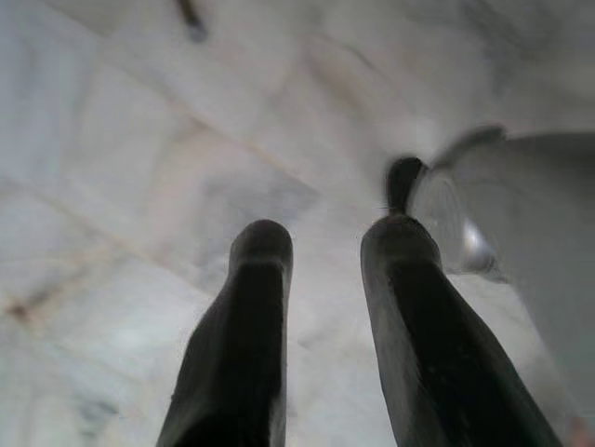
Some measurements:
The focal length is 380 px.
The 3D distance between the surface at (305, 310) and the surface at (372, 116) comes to 31.3 cm.
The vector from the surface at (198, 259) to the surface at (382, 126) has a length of 34.8 cm.
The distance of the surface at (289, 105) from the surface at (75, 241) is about 41.1 cm.
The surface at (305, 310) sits 62.0 cm from the camera.
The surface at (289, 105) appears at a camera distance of 56.0 cm.
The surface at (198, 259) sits 61.8 cm from the camera.
